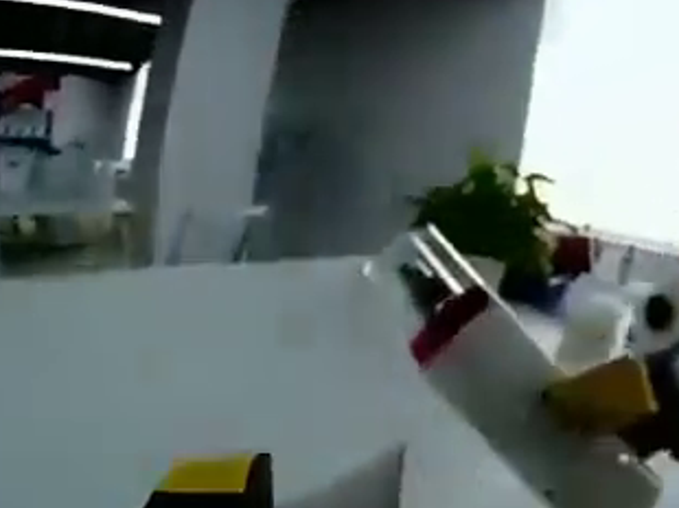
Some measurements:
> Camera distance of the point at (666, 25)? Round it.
Around 1.7 meters.
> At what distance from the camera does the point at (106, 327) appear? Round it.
It's roughly 0.7 meters from the lens.
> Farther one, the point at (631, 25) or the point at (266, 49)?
The more distant is the point at (266, 49).
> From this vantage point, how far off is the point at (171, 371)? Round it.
Looks like 0.6 meters.
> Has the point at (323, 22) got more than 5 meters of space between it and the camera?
No
